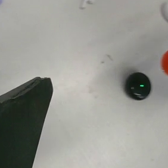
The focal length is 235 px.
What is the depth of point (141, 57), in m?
0.440
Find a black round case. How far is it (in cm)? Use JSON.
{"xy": [138, 85], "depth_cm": 40.0}
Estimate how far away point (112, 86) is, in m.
0.401
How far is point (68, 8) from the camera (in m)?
0.394
